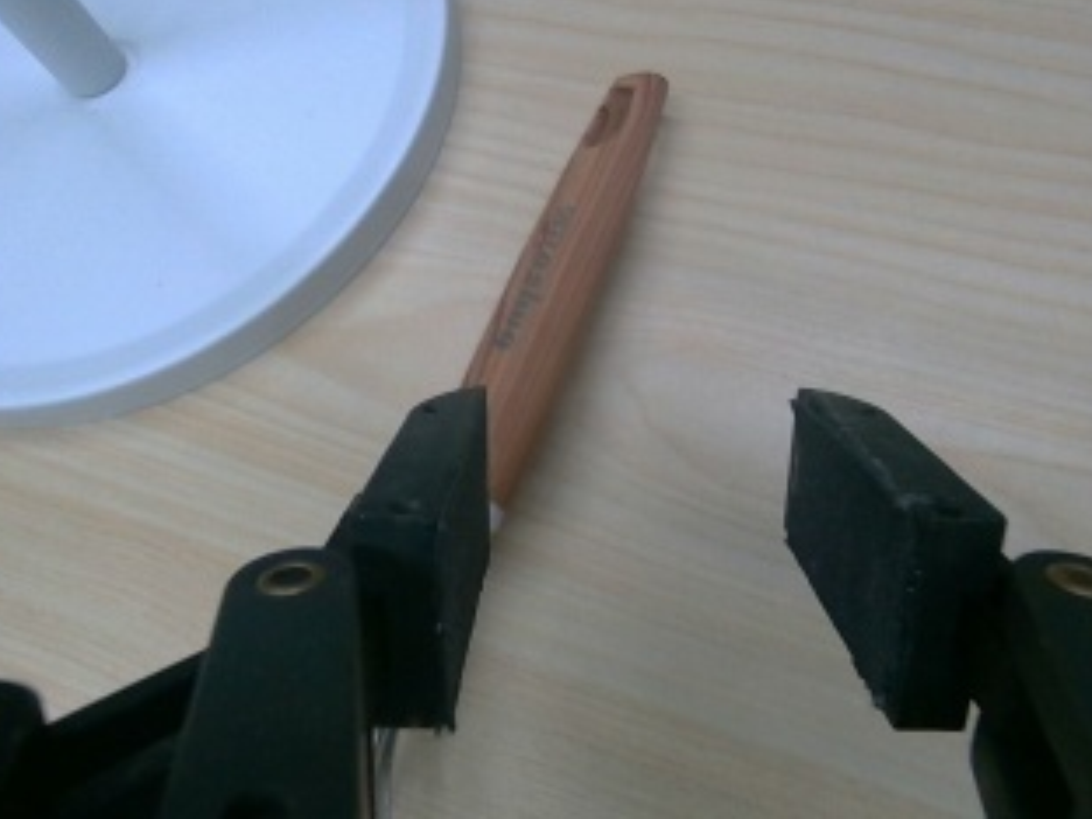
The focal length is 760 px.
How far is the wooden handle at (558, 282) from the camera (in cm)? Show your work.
Actual size: about 1.8 cm
Endpoints: (519, 265), (593, 297)
Size in pixels = sqrt((593 - 519)^2 + (297 - 265)^2) = 81 px
Distance = focal length * actual size / size in pixels = 760 * 1.8 / 81 = 16.9 cm
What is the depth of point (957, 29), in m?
0.20
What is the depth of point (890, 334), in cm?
17.7
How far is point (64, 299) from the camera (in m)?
0.20
